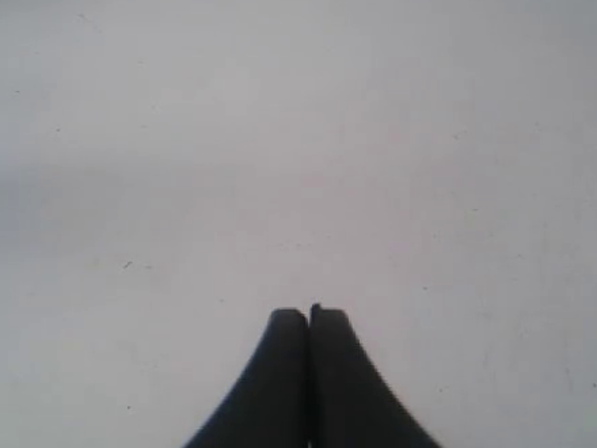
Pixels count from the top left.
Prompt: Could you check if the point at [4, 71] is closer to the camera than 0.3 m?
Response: no

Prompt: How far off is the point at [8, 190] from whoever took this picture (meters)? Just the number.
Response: 0.372

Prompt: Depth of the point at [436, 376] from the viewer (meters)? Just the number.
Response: 0.278

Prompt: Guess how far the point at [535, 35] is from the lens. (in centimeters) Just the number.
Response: 51.8

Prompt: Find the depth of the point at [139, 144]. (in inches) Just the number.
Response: 16.0

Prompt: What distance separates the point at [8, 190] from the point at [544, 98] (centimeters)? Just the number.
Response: 34.0

